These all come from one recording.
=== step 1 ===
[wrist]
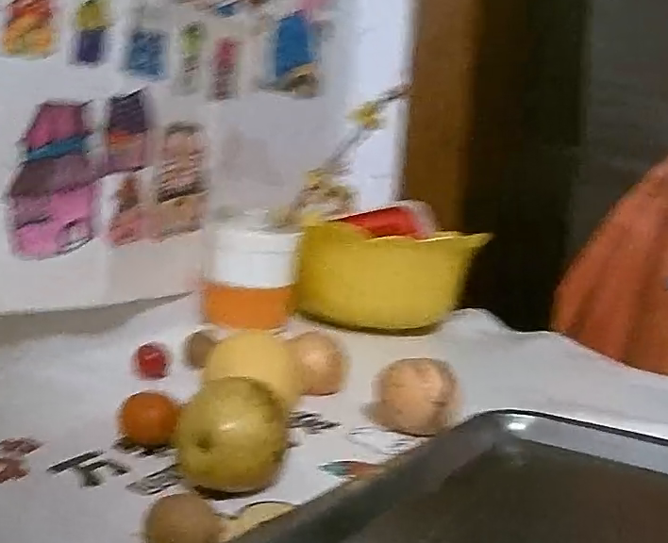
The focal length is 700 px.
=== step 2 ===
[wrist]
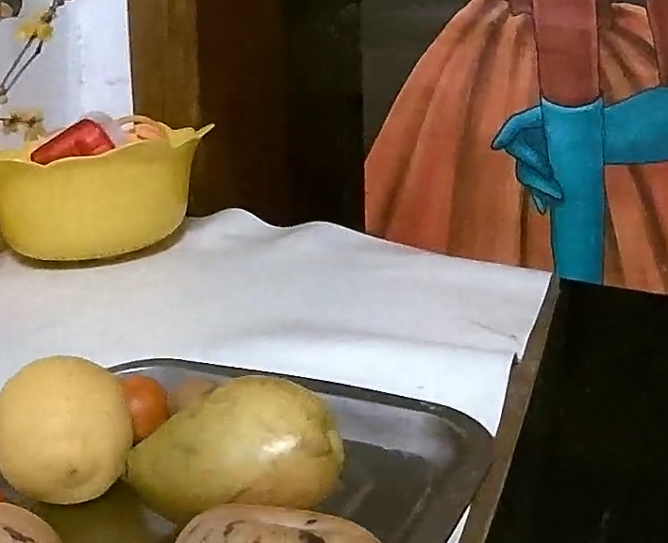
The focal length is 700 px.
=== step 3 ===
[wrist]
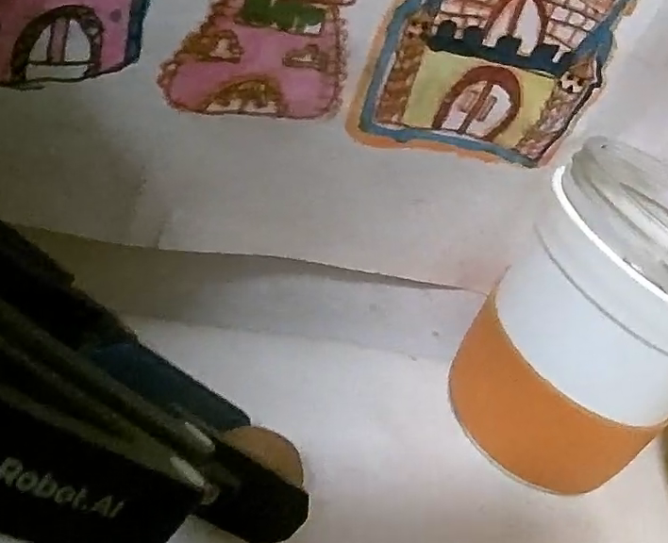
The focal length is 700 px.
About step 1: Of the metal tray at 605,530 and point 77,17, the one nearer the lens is the metal tray at 605,530.
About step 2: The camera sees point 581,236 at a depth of 823 mm.
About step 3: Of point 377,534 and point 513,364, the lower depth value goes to point 377,534.
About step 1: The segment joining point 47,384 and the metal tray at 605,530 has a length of 345 mm.
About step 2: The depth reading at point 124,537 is 227 mm.
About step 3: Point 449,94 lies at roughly 208 mm from the camera.
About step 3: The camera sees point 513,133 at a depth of 225 mm.
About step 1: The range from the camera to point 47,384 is 429 mm.
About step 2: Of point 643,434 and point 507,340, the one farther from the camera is point 643,434.
